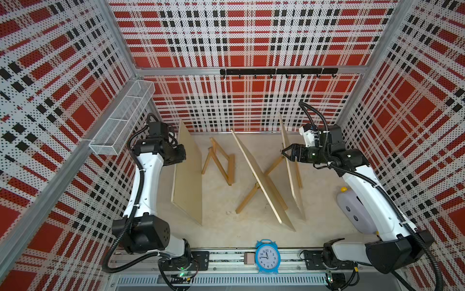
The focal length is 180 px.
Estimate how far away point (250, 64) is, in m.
0.91
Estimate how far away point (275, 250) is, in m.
0.75
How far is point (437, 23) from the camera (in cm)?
60.5
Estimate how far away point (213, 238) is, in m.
0.81
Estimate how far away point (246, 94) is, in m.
1.05
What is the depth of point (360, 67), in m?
0.91
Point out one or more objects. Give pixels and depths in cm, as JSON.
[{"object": "blue alarm clock", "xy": [268, 252], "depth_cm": 75.0}, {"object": "aluminium base rail", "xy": [211, 267], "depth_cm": 73.8}, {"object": "black hook rail", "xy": [320, 71], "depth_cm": 90.9}, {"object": "small beige box", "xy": [249, 257], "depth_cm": 74.8}]
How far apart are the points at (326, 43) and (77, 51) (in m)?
1.00
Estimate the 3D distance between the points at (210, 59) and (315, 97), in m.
0.65
